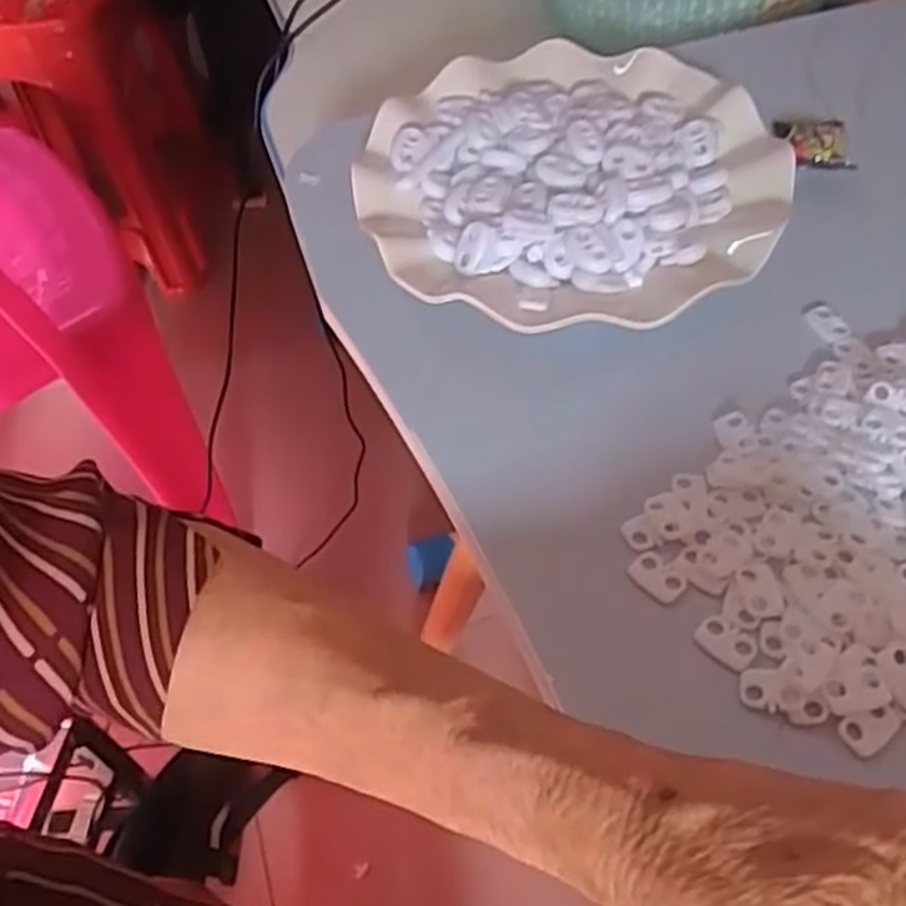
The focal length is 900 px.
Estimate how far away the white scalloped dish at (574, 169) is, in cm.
37.9
